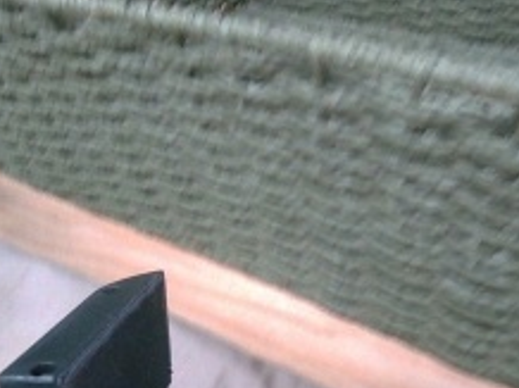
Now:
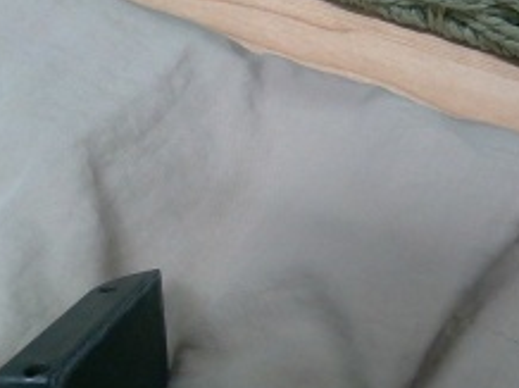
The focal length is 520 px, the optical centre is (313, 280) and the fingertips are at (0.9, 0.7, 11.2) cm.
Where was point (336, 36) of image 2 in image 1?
[327, 338]
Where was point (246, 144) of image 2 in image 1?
out of view
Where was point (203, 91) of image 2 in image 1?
out of view
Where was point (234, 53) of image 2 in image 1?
[254, 370]
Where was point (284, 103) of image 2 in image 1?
out of view
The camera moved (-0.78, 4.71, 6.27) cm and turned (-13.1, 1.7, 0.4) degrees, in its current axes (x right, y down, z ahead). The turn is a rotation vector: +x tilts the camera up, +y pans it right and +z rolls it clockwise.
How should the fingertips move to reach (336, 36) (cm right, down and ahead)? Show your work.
In image 1: (327, 338)
Lens distortion: small
Corrected for the turn = (327, 338) rotated by (13.1, -1.7, -0.4) degrees = (311, 219)
Shift in y = 219 − 36 = 183 px
Pixels from centre = 219 − 280 = -61 px
Depth = (focal length × move down − pixels from centre × move ahead) ÷ shift = (520 × 4.71 − (-61) × 6.27) ÷ 183 = (2449.2 − (-382.47)) ÷ 183 = 2831.67 ÷ 183 = 15.5 cm
Right of the camera = (x − centre x) × depth ÷ focal length = (336 − 313) × 15.5 ÷ 520 = 0.7 cm
Down from the camera = (y − centre y) × depth ÷ focal length = (36 − 280) × 15.5 ÷ 520 = -7.3 cm
Offset = (right, down, depth) − fingertips = (0.7, -7.3, 15.5) − (0.9, 0.7, 11.2) = (-0.2, -8.0, 4.3) cm
Between the fingers? no
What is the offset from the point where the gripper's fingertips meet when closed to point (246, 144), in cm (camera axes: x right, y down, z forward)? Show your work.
In image 1: out of view, so can't triangulate
Depth ≈ 12.0 cm
Right of the camera = (x − centre x) × depth ÷ focal length = (246 − 313) × 12.0 ÷ 520 = -1.5 cm
Down from the camera = (y − centre y) × depth ÷ focal length = (144 − 280) × 12.0 ÷ 520 = -3.1 cm
Offset = (right, down, depth) − fingertips = (-1.5, -3.1, 12.0) − (0.9, 0.7, 11.2) = (-2.4, -3.8, 0.8) cm
Between the fingers? no
